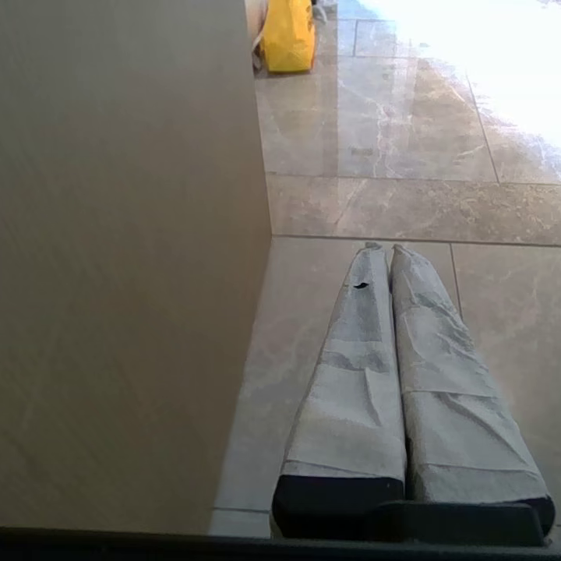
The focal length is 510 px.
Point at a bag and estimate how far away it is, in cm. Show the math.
Position in the image: (288, 29)
Opposite edges: (262, 36), (315, 36)
Size in pixels = 315 - 262 = 53 px
Actual size ≈ 17.8 cm
Depth = focal length · actual size / size in pixels = 510 · 17.8 / 53 = 171.3 cm
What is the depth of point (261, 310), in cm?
99.6
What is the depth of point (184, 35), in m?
0.551
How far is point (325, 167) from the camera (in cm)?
135.5
